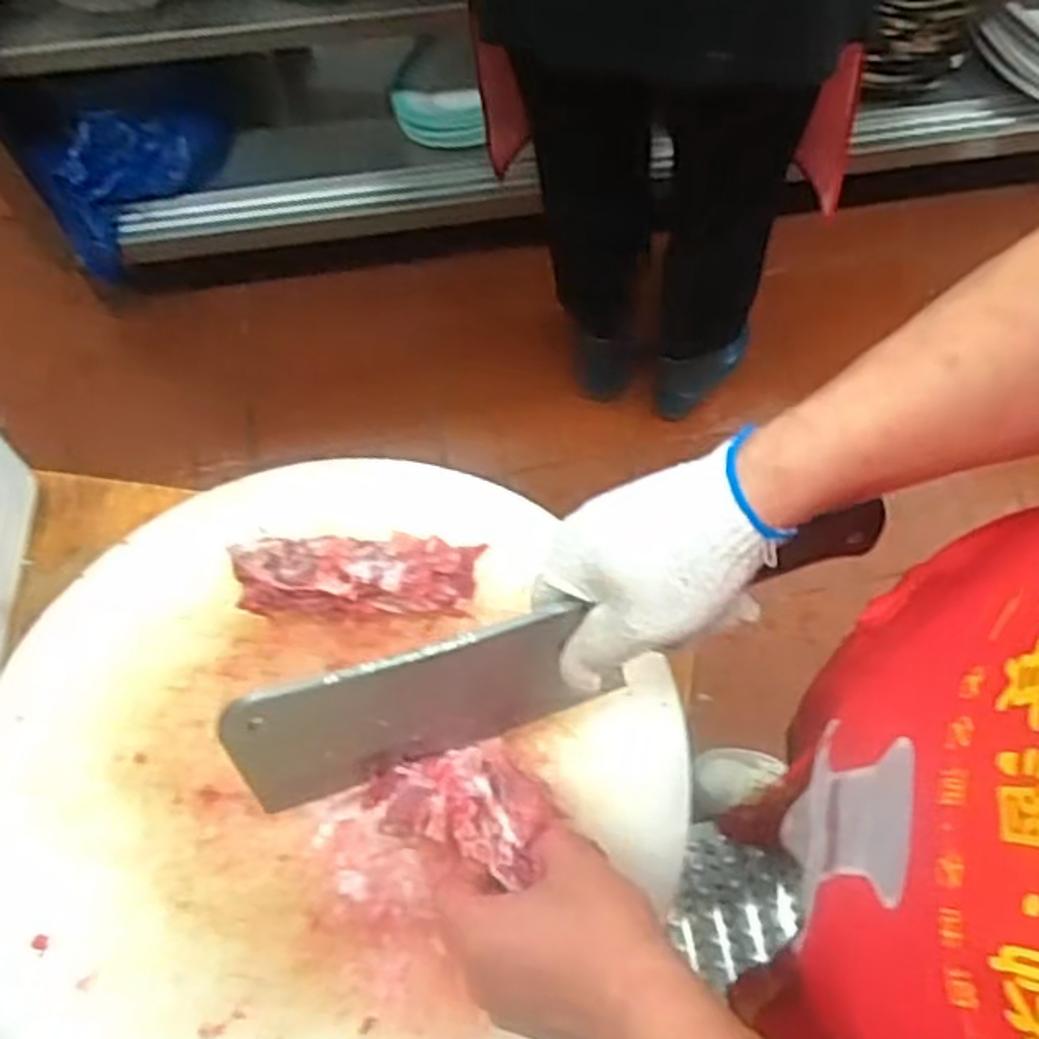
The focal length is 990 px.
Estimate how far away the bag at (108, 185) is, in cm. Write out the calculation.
Endpoints: (219, 117), (82, 268)
Actual size ≈ 31.9 cm
Size in pixels = √((219 - 82)² + (268 - 117)²) = 204 px
Depth = focal length · actual size / size in pixels = 990 · 31.9 / 204 = 154.8 cm
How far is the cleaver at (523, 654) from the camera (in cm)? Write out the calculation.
Endpoints: (225, 754), (880, 536)
Actual size ≈ 35.2 cm
Size in pixels = √((880 - 225)² + (754 - 536)²) = 690 px
Depth = focal length · actual size / size in pixels = 990 · 35.2 / 690 = 50.5 cm
